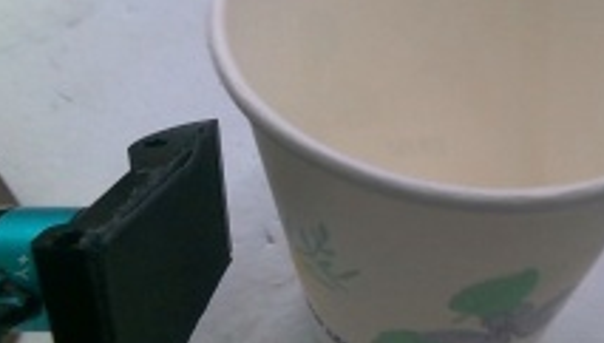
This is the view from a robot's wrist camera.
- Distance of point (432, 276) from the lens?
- About 73 millimetres
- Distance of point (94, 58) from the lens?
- About 213 millimetres
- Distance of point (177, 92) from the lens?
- About 200 millimetres
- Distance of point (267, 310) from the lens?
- About 146 millimetres
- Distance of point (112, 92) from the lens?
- About 201 millimetres
